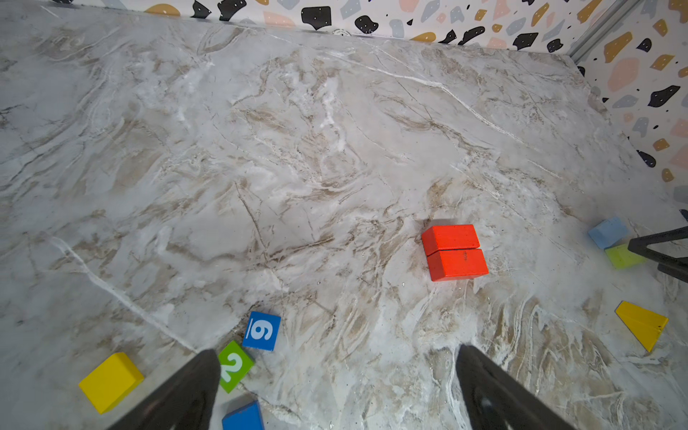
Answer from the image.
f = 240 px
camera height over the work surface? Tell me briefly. It's 0.278 m up.
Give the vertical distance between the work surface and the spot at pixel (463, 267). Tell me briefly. It's 0.030 m up.
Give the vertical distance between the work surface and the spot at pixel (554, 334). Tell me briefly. It's 0.000 m up.
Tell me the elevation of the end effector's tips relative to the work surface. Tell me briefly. The tips are 0.174 m up.
